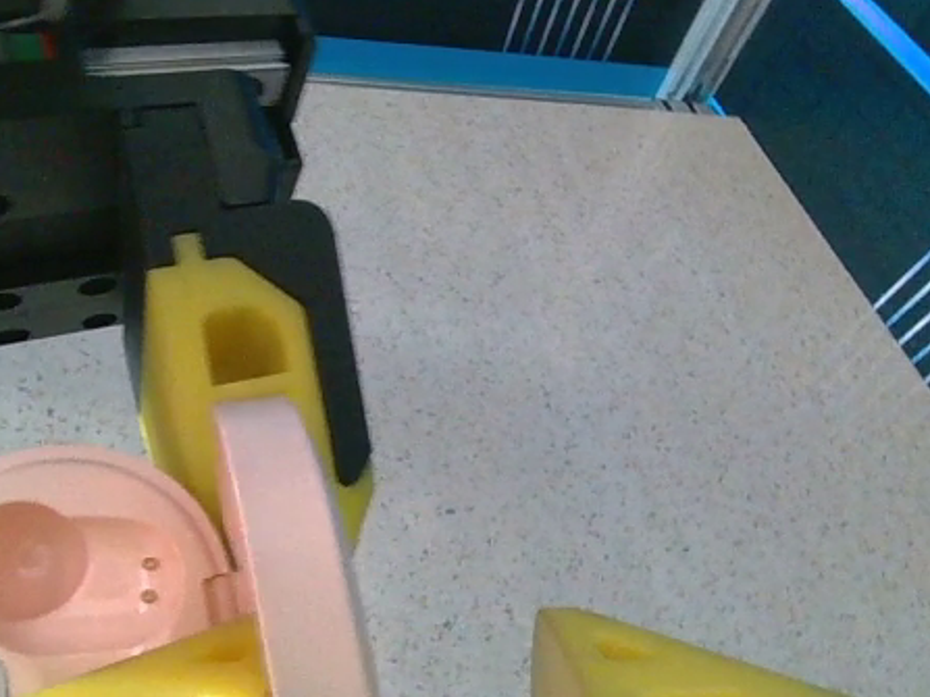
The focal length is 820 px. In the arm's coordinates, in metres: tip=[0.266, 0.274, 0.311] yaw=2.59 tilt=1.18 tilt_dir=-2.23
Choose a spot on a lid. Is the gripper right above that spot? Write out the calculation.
Lid: at (292, 610)
Going straight down, the gripper lands: below the image
Error right in the image ~ -0.017 m
Error up in the image ~ -0.005 m, after correcting for the viewing angle (in raw pixels, the point is above the landing spot)
Image right, in the arm's axes = (cos(yaw), sin(yaw)) = (cos(2.59), sin(2.59)) = (-0.852, 0.524)
Image up, in the arm's axes = (-sin(yaw), cos(yaw)) = (-0.524, -0.852)
Move = error right * image right + error up * image up = -0.017 * (-0.852, 0.524) + (-0.005) * (-0.524, -0.852) = (0.017, -0.005) m
New position = tip + move = (0.266, 0.274) + (0.017, -0.005) = (0.283, 0.269) m
Length of the move = sqrt(0.017**2 + (-0.005)**2) = 0.018 m
Lined up (within 0.02 m)? 0.018 < 0.02, so yes
